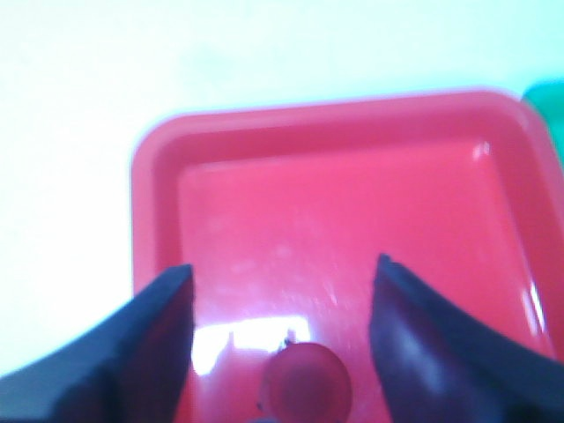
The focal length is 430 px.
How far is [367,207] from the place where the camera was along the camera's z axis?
0.284 metres

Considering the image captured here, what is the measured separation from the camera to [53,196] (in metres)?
0.274

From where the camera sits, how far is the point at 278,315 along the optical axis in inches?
10.12

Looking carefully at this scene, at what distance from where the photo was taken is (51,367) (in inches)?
2.43

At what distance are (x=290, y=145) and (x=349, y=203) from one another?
5.4 centimetres

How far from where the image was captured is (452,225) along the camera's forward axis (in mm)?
283

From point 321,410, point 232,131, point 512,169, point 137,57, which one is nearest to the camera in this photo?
point 321,410

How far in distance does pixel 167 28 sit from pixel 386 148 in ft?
0.600

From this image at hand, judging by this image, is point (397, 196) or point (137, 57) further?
point (137, 57)

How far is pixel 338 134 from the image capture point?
282 millimetres

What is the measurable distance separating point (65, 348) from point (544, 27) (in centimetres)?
40.3

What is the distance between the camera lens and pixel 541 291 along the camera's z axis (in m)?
0.267

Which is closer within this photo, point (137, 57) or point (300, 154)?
point (300, 154)

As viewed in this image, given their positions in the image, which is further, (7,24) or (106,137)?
(7,24)

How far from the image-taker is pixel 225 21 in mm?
328

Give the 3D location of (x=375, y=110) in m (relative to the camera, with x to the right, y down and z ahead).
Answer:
(0.059, -0.052, 0.276)

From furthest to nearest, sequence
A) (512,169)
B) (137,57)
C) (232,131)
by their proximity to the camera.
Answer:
1. (137,57)
2. (512,169)
3. (232,131)

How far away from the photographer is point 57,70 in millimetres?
304

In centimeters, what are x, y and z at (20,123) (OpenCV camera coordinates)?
(-17.4, -4.5, 28.9)

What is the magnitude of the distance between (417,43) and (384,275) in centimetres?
28.4

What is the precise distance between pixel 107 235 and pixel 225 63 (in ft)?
0.478

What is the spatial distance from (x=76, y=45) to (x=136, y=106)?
0.218 ft

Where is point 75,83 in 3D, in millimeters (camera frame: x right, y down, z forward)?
(-144, -75, 302)
